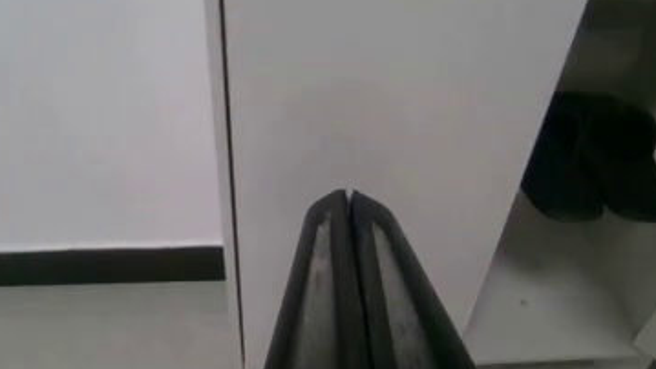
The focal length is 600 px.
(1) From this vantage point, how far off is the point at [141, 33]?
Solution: 62.9 centimeters from the camera.
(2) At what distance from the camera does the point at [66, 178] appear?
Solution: It's roughly 73.1 centimeters from the lens.
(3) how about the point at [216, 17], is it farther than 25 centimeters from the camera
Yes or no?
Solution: yes
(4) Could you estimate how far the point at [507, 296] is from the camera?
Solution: It's about 71.7 centimeters away.
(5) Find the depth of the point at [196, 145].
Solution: The camera is 72.3 centimeters from the point at [196, 145].
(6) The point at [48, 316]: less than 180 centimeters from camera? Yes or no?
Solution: yes
